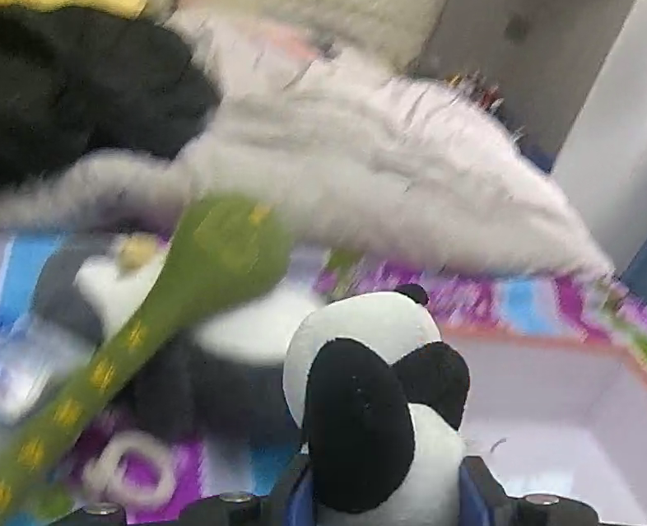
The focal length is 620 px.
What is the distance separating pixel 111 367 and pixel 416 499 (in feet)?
1.095

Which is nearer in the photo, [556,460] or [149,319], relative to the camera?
[149,319]

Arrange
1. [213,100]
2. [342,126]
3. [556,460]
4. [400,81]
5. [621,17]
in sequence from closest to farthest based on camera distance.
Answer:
[556,460], [213,100], [342,126], [400,81], [621,17]

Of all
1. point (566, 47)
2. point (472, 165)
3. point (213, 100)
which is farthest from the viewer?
point (566, 47)

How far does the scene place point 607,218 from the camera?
2.275 metres

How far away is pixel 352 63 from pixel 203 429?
3.531ft

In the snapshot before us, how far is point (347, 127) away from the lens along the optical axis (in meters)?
1.099

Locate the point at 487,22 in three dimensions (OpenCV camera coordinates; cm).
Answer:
(58.6, -90.8, 211.8)

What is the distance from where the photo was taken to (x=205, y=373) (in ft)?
1.530

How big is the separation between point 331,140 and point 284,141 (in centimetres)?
11.0

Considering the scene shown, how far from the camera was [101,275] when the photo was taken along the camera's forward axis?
0.483 m

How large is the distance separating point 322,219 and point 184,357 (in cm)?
33.5

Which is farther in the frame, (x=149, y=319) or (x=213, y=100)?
(x=213, y=100)

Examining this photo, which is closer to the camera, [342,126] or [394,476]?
[394,476]

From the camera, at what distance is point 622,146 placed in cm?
206.1

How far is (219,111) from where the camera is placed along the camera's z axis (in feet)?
3.204

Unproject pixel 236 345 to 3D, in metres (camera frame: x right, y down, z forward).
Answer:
(-0.068, 0.063, 0.475)

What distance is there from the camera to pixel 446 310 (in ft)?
2.537

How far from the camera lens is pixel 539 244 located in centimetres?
99.5

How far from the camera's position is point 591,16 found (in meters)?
1.887

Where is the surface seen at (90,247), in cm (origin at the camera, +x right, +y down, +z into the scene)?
(-20.5, -1.7, 51.5)

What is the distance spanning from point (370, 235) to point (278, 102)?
1.338ft

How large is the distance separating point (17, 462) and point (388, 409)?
320 mm
